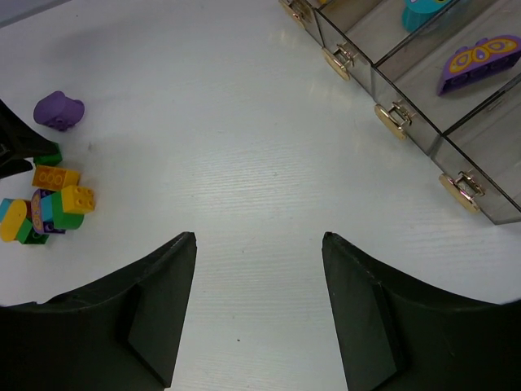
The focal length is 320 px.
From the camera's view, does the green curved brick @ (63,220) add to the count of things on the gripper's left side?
Yes.
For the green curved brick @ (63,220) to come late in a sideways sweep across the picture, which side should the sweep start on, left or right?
Right.
